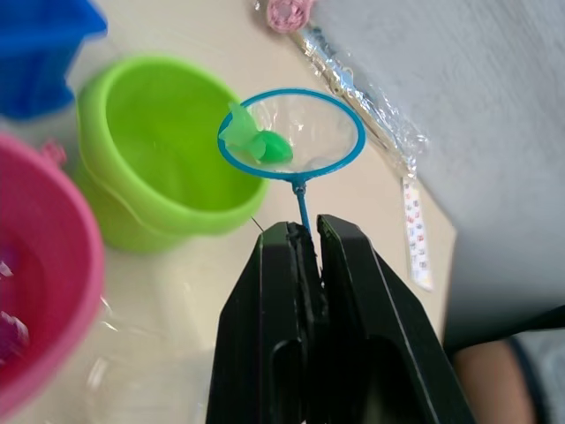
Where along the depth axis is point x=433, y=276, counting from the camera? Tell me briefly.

Point x=433, y=276 lies at roughly 0.524 metres from the camera.

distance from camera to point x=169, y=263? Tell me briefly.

By my estimate, point x=169, y=263 is 0.268 metres from the camera.

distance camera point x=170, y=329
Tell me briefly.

In camera coordinates, point x=170, y=329 has a depth of 0.249 metres.

